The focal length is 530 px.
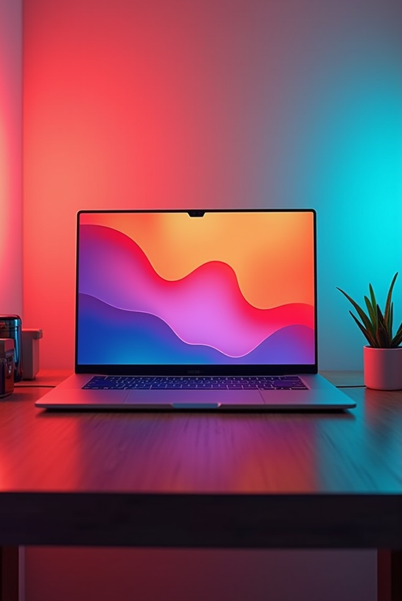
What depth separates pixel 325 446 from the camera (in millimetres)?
674

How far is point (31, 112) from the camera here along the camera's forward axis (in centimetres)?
139

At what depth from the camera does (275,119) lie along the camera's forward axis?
1369 millimetres

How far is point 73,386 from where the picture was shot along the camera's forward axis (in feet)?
3.18

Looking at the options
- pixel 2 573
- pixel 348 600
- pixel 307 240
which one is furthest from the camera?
pixel 348 600

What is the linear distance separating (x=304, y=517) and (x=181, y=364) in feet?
1.94

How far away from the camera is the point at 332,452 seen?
65 centimetres

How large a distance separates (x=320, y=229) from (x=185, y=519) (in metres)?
0.99

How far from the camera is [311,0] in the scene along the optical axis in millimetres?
1364

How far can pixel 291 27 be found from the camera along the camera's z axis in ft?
4.47

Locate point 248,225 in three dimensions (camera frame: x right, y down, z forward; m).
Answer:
(0.10, -0.16, 1.12)

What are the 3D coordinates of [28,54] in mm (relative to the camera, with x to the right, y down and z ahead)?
(-448, -640, 1385)

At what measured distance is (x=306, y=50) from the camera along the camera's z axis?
1.37 metres

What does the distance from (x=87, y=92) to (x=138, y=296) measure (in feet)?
2.04

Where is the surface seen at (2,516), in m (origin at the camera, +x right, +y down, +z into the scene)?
(-0.20, 0.22, 0.53)

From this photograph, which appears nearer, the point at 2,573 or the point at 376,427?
the point at 376,427

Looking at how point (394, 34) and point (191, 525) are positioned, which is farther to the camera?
point (394, 34)

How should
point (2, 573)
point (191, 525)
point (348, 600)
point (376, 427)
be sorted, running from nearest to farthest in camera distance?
point (191, 525) → point (376, 427) → point (2, 573) → point (348, 600)

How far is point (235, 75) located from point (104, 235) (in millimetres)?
584

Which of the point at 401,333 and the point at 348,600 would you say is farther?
the point at 348,600

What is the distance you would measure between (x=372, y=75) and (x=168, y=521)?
125 cm

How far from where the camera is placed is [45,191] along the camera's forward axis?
4.59 ft

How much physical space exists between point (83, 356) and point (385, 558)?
0.69m
